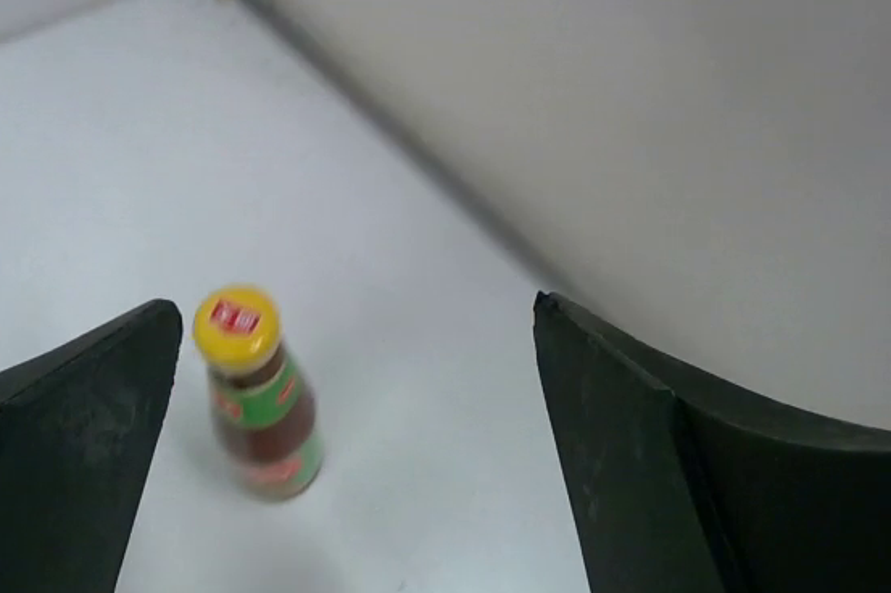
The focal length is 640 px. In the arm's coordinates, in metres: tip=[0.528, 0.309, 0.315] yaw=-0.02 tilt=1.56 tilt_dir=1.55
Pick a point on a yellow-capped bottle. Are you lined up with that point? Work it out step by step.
Yellow-capped bottle: at (263, 400)
Going straight down, the gripper lands at: (332, 568)
Offset right in the image ≈ -0.033 m
Offset up in the image ≈ 0.035 m
Image right, in the arm's axes = (cos(yaw), sin(yaw)) = (cos(-0.02), sin(-0.02)) = (1.000, -0.020)
Image up, in the arm's axes = (-sin(yaw), cos(yaw)) = (0.020, 1.000)
Move = offset right × image right + offset up × image up = -0.033 × (1.000, -0.020) + 0.035 × (0.020, 1.000) = (-0.032, 0.036) m
Target = tip + move = (0.528, 0.309) + (-0.032, 0.036) = (0.496, 0.345) m
Distance to move = √((-0.032)² + 0.036²) = 0.048 m
Lined up (within 0.02 m)? 0.048 ≥ 0.02, so no
